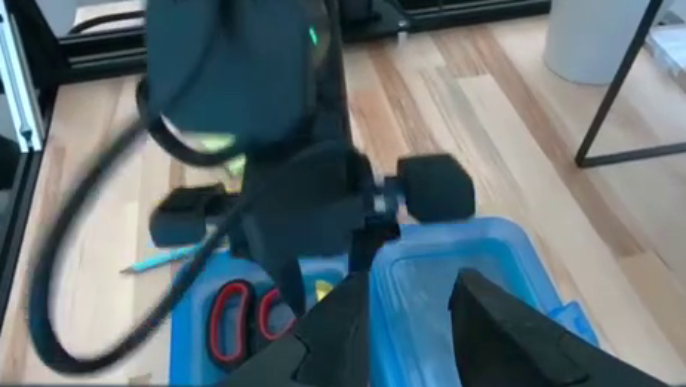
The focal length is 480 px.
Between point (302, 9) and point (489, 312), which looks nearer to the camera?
point (489, 312)

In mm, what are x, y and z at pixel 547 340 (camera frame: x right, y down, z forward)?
(30, 22, 69)

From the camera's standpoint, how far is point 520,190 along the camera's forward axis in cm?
45.4

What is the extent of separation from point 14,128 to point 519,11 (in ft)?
2.100

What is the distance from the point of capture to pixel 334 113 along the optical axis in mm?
237

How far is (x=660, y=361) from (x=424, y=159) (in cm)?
24.4

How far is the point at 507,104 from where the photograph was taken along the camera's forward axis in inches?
21.19

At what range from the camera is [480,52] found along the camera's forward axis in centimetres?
60.5

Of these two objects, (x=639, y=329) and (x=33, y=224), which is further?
(x=33, y=224)

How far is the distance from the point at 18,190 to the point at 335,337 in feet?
1.712

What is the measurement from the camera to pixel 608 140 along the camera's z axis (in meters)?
0.494

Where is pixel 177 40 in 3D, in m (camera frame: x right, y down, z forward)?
(-0.059, -0.054, 0.175)

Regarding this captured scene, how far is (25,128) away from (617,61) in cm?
64.6

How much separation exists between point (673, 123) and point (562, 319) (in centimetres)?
30.4

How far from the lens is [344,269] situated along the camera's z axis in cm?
39.0

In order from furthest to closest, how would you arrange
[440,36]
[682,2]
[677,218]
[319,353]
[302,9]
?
[440,36] > [677,218] > [682,2] > [302,9] > [319,353]

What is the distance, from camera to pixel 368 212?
267mm

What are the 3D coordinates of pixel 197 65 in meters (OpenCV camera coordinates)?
(-0.052, -0.046, 0.178)

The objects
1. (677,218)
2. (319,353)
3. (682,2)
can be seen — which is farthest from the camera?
(677,218)

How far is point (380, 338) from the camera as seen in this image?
0.349 metres

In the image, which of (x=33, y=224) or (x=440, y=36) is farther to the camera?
(x=440, y=36)

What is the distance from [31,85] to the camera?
1.780 feet

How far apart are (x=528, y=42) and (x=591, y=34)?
116mm
